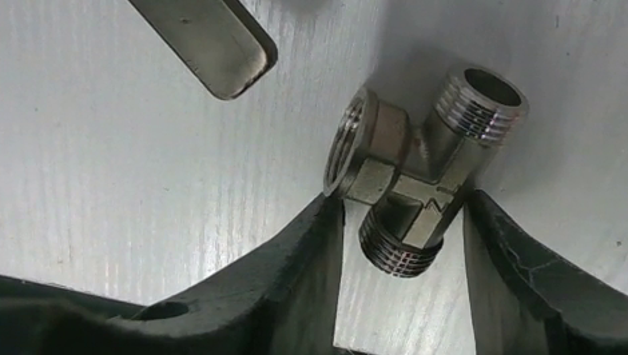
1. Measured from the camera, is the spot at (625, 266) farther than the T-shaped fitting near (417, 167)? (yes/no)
Yes
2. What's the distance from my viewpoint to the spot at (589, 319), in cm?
6.5 cm
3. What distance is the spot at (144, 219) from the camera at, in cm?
17.3 cm
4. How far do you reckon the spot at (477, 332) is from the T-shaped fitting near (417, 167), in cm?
3.7 cm
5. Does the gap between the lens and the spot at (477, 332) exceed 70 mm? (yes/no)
Yes
